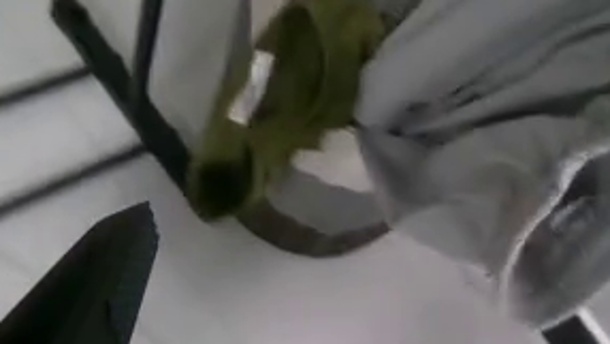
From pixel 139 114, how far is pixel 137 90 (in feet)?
0.132

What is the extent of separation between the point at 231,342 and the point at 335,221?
8.77 inches

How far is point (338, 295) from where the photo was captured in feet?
3.219

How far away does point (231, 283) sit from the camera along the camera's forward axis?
37.11 inches

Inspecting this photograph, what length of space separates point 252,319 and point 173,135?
0.283 m

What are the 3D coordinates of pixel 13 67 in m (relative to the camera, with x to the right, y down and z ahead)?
(-0.396, -0.140, 1.003)

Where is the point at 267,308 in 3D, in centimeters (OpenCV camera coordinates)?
(-4.8, 18.8, 93.9)

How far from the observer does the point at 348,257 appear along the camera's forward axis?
101.9cm

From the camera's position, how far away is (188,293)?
3.003 feet

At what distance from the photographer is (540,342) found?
1043 mm

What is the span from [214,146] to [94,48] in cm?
51.5

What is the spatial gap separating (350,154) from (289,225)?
0.263 metres

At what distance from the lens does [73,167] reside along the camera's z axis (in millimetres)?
953

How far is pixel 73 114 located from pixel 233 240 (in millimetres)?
279

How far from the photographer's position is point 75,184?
93.9 cm

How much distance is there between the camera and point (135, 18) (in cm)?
111.2

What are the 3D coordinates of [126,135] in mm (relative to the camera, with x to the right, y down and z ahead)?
(-245, -48, 1001)

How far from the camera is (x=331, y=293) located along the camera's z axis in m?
0.979
